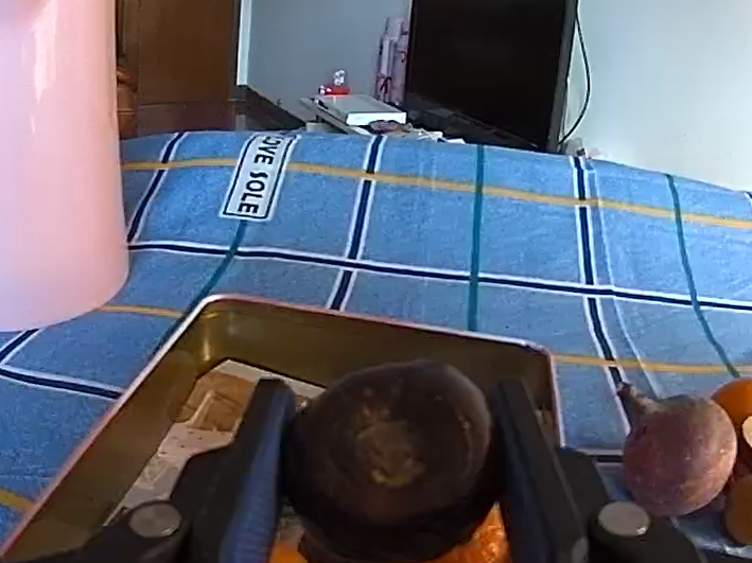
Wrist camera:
**Depth-wise, the dark brown round fruit at (392, 462) or the tall pink kettle at (10, 93): which comes first?**
The dark brown round fruit.

**Give me the width of the dark brown round fruit at (392, 462), please. Round it. Write numbers in words.**
Four centimetres.

